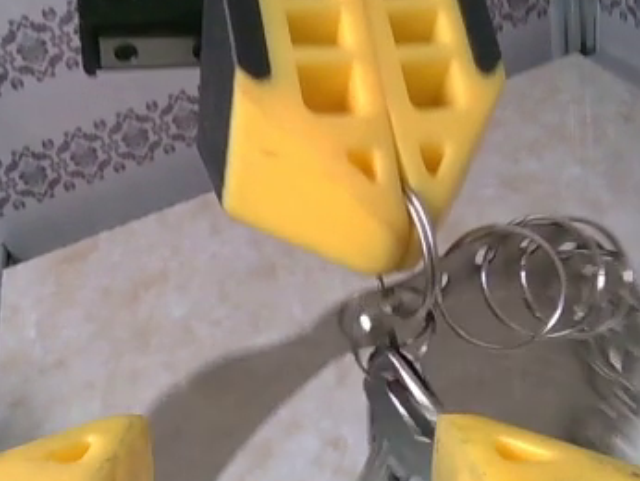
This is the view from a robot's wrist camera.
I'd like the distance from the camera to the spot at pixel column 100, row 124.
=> 77.6 cm
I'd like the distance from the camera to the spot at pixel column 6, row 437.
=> 59.7 cm
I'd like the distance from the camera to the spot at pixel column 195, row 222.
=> 77.0 cm
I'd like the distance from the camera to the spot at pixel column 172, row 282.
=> 70.3 cm
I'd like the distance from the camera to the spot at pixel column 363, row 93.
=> 12.5 cm
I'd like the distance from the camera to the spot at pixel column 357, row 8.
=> 12.9 cm
